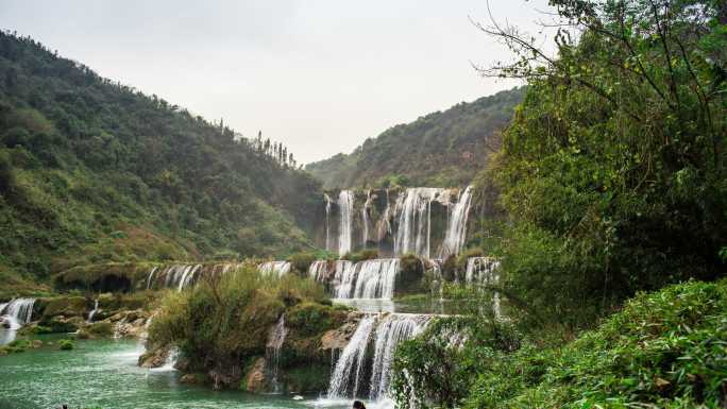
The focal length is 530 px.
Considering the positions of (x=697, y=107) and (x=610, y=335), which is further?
(x=697, y=107)

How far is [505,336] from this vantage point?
8.48 metres

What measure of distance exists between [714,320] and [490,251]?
7.15 metres

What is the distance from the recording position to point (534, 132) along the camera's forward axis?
9750 mm

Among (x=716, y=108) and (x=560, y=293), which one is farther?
(x=560, y=293)

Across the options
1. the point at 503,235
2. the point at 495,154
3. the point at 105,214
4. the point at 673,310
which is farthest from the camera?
the point at 105,214

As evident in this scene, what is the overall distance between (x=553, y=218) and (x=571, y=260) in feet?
3.04

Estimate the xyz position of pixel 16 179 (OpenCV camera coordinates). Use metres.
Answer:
(-29.23, -2.15, 44.97)

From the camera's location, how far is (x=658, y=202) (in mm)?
6715

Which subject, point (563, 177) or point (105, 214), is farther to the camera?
point (105, 214)

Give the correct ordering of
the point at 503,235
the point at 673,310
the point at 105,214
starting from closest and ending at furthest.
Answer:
the point at 673,310 → the point at 503,235 → the point at 105,214

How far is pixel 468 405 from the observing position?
572 centimetres

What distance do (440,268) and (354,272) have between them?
17.0 feet

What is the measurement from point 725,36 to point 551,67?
2.11 m

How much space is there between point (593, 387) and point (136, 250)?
4803 centimetres

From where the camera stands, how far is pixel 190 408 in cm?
1255

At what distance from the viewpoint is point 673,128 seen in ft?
20.8

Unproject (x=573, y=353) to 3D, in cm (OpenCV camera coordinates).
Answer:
(198, 140, 504)

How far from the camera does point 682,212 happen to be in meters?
6.86

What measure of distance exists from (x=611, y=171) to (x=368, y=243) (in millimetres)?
44681

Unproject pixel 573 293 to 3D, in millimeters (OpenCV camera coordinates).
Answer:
(3324, 1414, 8453)

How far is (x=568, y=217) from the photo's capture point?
7520 millimetres

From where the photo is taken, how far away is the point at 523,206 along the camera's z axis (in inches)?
380
